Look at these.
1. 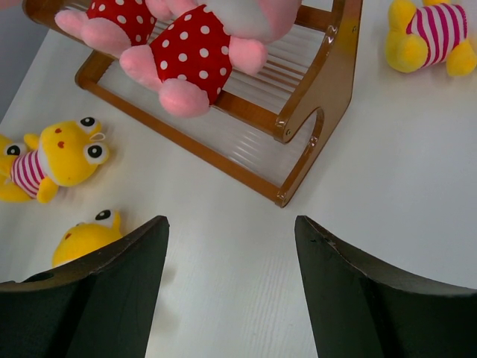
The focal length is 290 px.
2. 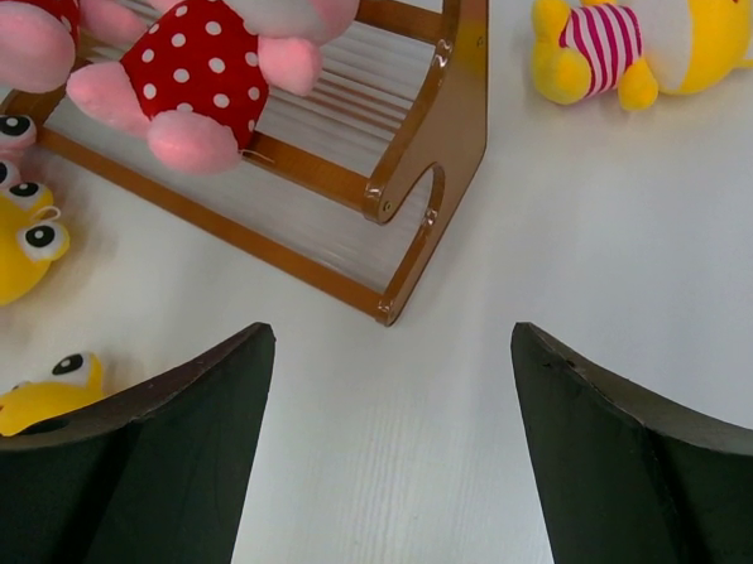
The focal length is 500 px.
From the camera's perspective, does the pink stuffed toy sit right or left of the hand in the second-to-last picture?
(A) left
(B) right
(A) left
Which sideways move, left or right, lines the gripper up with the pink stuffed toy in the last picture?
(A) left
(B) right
(A) left
